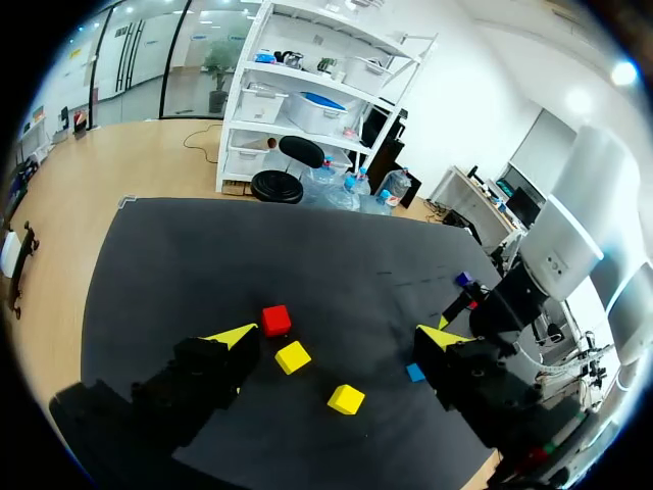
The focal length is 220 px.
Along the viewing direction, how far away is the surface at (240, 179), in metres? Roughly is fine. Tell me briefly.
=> The estimated depth of the surface at (240, 179) from the camera is 1.40 m.
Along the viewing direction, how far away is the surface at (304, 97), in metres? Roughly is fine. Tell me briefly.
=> The estimated depth of the surface at (304, 97) from the camera is 1.24 m.
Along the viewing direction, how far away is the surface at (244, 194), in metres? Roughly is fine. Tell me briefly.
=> The estimated depth of the surface at (244, 194) from the camera is 1.49 m.
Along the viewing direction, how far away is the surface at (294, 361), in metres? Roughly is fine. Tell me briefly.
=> The estimated depth of the surface at (294, 361) from the camera is 0.22 m.
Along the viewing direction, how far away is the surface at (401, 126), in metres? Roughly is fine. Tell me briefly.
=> The estimated depth of the surface at (401, 126) from the camera is 1.73 m.
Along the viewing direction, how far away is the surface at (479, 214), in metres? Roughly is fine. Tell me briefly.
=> The estimated depth of the surface at (479, 214) from the camera is 2.70 m.
